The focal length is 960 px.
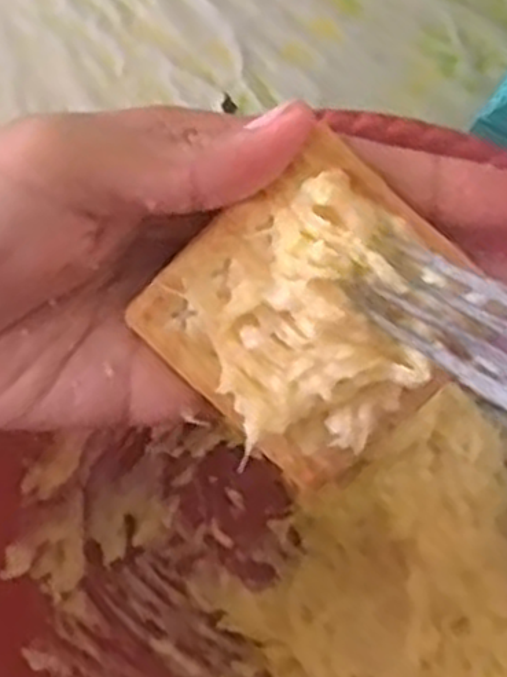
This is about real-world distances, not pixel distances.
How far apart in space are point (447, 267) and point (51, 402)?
95 millimetres

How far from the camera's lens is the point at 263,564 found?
1.060 ft

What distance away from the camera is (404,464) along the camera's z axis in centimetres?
32.0

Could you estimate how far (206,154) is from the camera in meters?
0.200

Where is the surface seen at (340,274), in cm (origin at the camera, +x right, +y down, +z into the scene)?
(1.8, -1.4, 21.1)

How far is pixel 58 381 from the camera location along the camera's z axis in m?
0.227

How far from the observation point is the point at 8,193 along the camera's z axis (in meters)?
0.192

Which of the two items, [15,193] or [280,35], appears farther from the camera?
[280,35]

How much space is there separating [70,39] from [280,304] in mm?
185

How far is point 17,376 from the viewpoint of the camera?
0.225 meters

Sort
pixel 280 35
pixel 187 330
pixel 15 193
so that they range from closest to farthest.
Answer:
pixel 15 193
pixel 187 330
pixel 280 35

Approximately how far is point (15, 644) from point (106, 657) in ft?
0.159

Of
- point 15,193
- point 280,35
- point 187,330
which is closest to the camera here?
point 15,193

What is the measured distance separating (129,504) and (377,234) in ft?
0.484

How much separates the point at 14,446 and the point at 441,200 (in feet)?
0.453

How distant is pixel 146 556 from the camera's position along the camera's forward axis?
32.0 centimetres

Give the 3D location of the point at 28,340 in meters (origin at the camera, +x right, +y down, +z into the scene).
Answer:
(-0.053, 0.001, 0.224)

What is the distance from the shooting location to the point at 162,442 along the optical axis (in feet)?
1.069

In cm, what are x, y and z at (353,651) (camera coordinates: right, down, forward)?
(2.7, 8.8, 30.5)

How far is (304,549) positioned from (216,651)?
41 millimetres

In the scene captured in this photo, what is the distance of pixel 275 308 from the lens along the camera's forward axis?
0.214m
